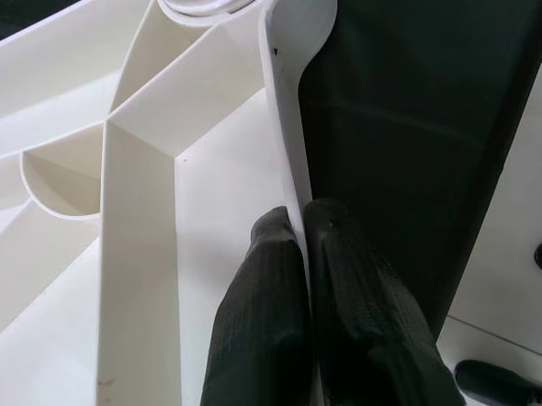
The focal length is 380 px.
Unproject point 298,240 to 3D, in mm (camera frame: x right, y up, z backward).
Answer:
(6, -8, -79)

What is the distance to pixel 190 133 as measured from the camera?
147mm

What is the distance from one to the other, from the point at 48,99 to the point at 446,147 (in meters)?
0.193

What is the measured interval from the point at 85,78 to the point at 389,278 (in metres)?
0.181

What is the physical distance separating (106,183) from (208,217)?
36 millimetres

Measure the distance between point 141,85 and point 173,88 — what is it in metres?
0.019

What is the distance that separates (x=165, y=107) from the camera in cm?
13.5

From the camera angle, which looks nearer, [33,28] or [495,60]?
[495,60]

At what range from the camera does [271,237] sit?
75 mm

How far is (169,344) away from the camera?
12.0cm

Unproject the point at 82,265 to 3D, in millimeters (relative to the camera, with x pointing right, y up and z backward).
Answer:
(-79, -26, -156)

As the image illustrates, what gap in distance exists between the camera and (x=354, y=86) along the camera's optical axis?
12.5 centimetres

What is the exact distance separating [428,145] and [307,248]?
5.9 cm

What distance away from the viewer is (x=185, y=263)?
0.437 ft

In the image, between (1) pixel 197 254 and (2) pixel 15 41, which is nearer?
(1) pixel 197 254

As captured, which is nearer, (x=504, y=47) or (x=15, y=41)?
(x=504, y=47)

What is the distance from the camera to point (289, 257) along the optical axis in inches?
2.76

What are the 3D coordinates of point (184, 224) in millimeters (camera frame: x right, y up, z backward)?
(-32, -8, -139)

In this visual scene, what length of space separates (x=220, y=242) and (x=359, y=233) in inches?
2.57

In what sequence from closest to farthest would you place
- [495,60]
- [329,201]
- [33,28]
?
[329,201]
[495,60]
[33,28]

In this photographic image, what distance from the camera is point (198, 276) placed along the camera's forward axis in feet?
0.421

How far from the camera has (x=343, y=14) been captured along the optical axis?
0.135m

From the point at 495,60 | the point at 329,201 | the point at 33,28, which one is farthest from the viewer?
the point at 33,28
